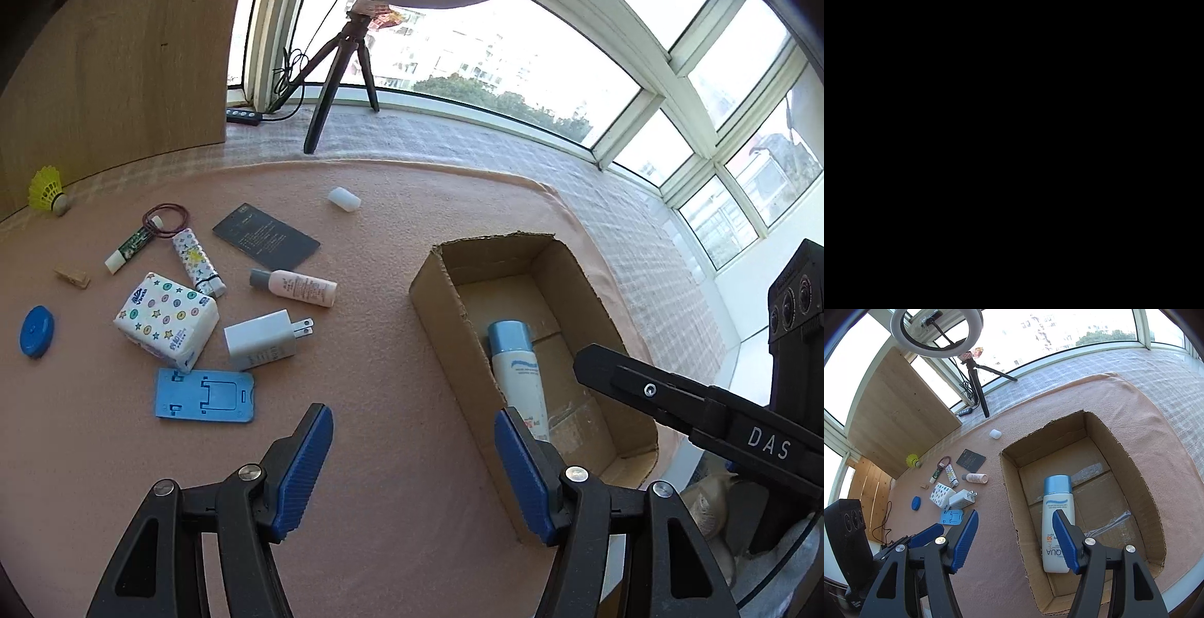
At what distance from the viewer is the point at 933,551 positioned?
2.48 inches

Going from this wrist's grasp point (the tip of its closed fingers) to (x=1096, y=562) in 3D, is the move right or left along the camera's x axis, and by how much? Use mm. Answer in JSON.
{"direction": "right", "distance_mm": 40}

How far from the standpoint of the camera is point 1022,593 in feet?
0.60

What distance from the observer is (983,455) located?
1.166 feet

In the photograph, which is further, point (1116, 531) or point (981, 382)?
point (981, 382)

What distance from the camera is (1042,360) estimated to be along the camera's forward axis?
0.43 meters

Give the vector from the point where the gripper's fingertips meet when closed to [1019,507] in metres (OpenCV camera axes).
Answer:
(0.006, 0.014, 0.085)

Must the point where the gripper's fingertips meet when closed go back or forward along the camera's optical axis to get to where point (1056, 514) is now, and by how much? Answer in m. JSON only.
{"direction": "back", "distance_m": 0.023}

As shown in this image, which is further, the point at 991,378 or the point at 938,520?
the point at 991,378

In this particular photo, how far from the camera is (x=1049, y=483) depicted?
21.6cm

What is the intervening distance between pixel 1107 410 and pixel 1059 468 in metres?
0.18

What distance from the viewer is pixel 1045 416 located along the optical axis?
0.32 m

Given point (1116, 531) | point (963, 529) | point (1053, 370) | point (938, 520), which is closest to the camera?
point (963, 529)

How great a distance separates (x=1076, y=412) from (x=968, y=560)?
13.34 inches

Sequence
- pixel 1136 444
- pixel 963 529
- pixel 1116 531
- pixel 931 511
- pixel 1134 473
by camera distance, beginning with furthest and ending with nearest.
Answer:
pixel 931 511, pixel 1136 444, pixel 1116 531, pixel 1134 473, pixel 963 529

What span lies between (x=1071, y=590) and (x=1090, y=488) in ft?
0.54

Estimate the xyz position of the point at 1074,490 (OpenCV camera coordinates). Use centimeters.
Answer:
(9.6, 2.7, 22.1)

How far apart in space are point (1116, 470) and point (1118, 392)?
0.23 metres

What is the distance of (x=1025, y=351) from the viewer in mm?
405

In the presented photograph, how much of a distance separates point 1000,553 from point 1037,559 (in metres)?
0.08

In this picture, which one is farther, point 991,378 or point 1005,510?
point 991,378

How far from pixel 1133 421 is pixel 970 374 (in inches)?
17.88

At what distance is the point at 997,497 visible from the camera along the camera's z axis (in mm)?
287

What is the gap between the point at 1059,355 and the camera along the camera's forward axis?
1.322 ft

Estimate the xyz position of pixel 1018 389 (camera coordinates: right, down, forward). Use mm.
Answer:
(14, -278, 425)

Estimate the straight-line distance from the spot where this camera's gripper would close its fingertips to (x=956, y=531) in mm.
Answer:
59

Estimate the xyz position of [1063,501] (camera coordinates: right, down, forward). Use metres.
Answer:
(0.068, 0.038, 0.192)
